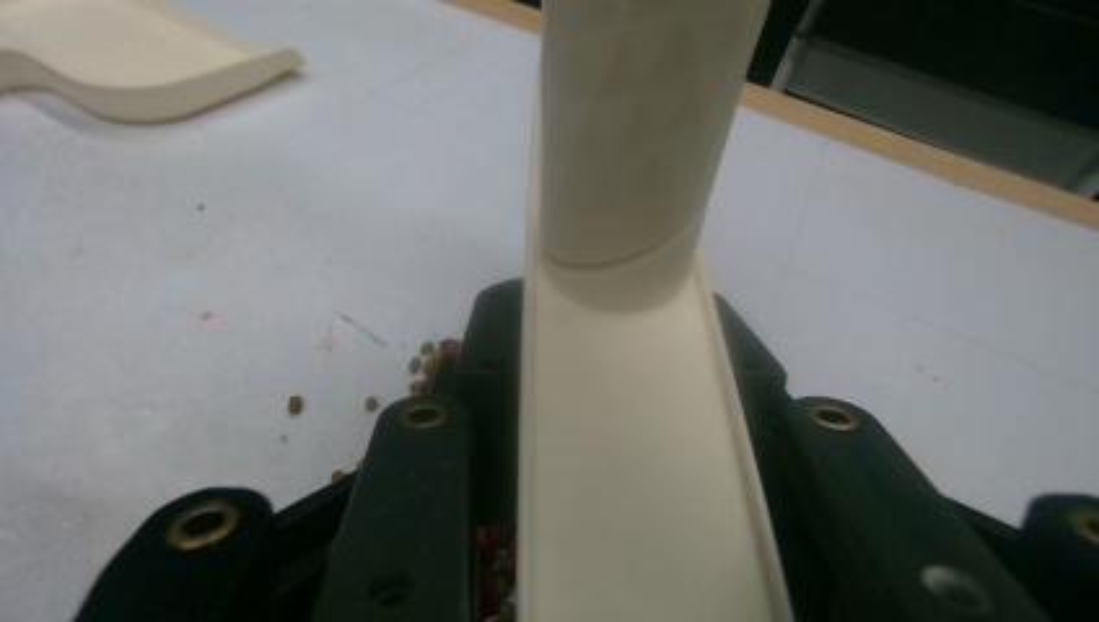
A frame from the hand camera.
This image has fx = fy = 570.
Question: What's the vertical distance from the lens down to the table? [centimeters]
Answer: roughly 15.8cm

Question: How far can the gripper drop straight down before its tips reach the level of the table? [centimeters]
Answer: roughly 7.4cm

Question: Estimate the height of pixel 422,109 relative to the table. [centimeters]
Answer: roughly 0.0cm

